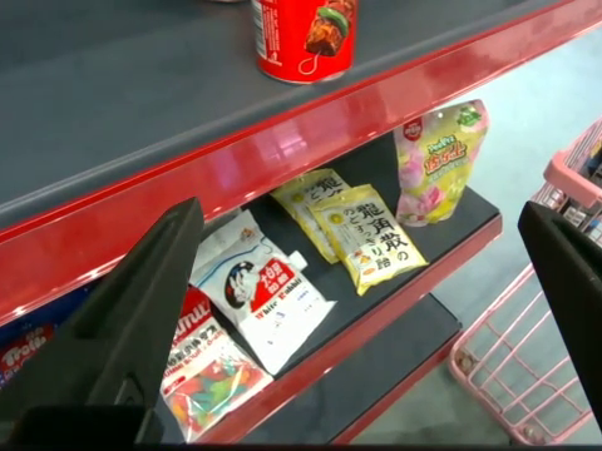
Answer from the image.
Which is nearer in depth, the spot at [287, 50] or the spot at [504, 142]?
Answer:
The spot at [287, 50]
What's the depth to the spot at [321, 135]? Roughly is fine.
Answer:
27 cm
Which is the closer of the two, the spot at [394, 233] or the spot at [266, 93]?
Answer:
The spot at [266, 93]
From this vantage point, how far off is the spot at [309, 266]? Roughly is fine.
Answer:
68 cm
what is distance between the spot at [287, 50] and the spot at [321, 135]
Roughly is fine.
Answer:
6 cm
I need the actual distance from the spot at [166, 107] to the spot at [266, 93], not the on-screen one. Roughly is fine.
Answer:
6 cm
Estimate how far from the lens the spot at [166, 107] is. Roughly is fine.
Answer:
26 cm
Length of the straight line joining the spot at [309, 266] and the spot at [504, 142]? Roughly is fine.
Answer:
140 cm
